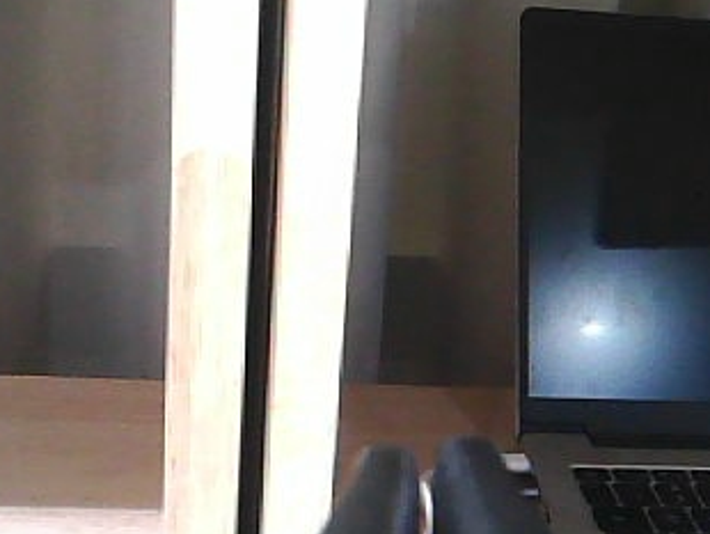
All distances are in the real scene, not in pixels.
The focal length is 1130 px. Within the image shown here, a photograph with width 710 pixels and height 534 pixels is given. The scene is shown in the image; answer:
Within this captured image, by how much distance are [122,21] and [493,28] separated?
0.21m

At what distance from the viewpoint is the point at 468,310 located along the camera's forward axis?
686 mm

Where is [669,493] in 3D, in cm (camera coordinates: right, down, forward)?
(13.8, 10.0, 49.1)

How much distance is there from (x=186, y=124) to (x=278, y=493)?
4.08 inches

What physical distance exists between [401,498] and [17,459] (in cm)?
43.6

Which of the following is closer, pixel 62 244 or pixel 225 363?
pixel 225 363

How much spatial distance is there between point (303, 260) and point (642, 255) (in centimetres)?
31.4

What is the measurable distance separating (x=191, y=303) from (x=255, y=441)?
4.4cm

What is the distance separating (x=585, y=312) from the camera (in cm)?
54.9

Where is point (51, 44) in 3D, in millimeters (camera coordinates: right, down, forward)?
(-168, -124, 637)

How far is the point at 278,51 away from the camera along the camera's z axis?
0.876 ft

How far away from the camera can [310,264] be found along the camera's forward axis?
27.8 centimetres

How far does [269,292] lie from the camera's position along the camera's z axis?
286mm

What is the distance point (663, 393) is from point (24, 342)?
36.8 cm

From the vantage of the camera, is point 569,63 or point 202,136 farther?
point 569,63

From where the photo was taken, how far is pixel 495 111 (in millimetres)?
647

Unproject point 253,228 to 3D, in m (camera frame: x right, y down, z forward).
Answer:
(-0.025, -0.010, 0.279)

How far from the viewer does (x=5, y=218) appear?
664mm

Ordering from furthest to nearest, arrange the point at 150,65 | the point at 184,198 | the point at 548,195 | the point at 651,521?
the point at 150,65 > the point at 548,195 > the point at 651,521 > the point at 184,198

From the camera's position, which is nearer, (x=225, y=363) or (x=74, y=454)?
(x=225, y=363)

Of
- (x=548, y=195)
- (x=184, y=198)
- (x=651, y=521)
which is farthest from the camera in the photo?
(x=548, y=195)

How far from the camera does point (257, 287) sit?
286 millimetres

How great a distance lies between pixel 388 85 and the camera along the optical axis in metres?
0.64
